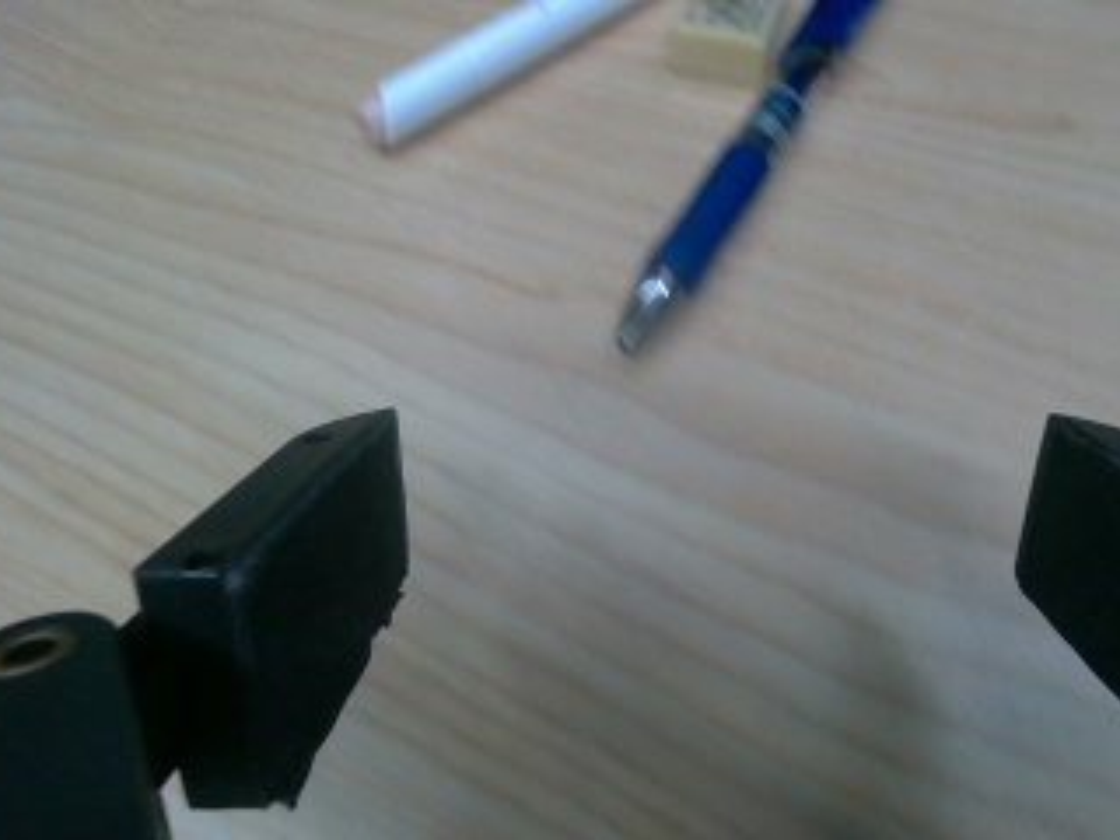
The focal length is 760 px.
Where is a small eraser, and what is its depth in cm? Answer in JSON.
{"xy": [722, 40], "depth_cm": 17.8}
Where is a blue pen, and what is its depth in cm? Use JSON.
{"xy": [684, 250], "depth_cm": 14.7}
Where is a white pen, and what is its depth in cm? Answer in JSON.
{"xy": [460, 71], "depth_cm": 17.5}
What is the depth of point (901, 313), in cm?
15.0
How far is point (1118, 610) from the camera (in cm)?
7.9
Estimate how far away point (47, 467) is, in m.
0.14
